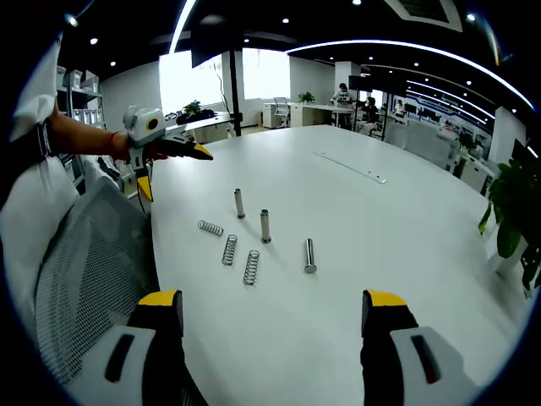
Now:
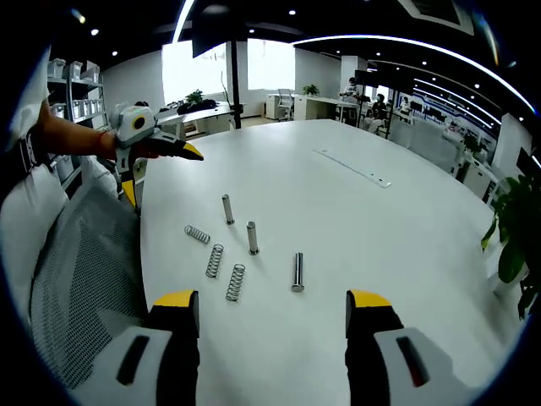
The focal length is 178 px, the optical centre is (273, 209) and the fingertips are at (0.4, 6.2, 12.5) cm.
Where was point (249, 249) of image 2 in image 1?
[262, 238]
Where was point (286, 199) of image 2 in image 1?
[292, 195]
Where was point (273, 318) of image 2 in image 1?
[289, 298]
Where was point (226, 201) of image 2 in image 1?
[237, 195]
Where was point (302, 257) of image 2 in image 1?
[312, 242]
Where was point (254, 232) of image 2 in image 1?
[267, 221]
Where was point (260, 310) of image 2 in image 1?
[276, 292]
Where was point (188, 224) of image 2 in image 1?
[201, 219]
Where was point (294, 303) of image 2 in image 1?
[307, 284]
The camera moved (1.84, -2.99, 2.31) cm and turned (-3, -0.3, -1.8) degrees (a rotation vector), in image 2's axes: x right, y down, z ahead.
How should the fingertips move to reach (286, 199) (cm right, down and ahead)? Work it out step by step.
In image 1: (292, 195)
Lens distortion: small
Corrected for the turn = (292, 195) rotated by (3, 0.3, 1.8) degrees = (294, 186)
Shift in y = 186 - 199 = -13 px
Pixels from centre = 186 - 209 = -23 px
Depth = (focal length * move down - pixels from centre * move ahead) / shift = (178 * (-2.99) - (-23) * 2.31) / (-13) = (-532.22 - (-53.13)) / (-13) = -479.09 / (-13) = 36.9 cm
Right of the camera ~ 2.5 cm
Down from the camera ~ -2.1 cm
Offset = (right, down, depth) - fingertips = (2.5, -2.1, 36.9) - (0.4, 6.2, 12.5) = (2.1, -8.3, 24.4) cm
Would the fingertips close on that exact spot? no
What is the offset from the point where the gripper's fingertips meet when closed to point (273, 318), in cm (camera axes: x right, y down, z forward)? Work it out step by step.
In image 1: (289, 298)
Lens distortion: too large to triangulate
Depth by eye ~ 18.7 cm
Right of the camera ~ 0.0 cm
Down from the camera ~ 13.2 cm
Offset = (right, down, depth) - fingertips = (0.0, 13.2, 18.7) - (0.4, 6.2, 12.5) = (-0.4, 7.0, 6.2) cm
Would the fingertips close on that exact spot? no
